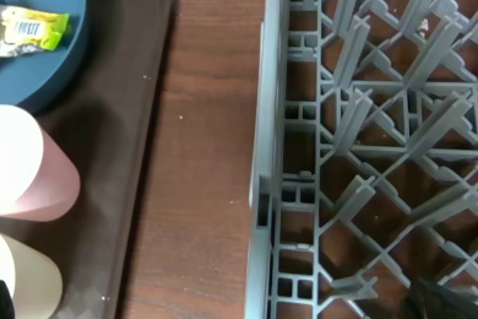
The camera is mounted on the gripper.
Q1. To set a sponge in the opposite half of the image from the part of the brown serving tray seen at [96, 122], should the robot put it in the left or right half?
A1. Right.

Q2. To slide the grey rack seen at [441, 125] to the nearest side edge of the photo, which way should it move, left or right?
A2. Right.

Q3. Nudging the grey rack seen at [441, 125] so it sits further from the image's vertical centre line means moving it which way, left or right?
A3. Right.

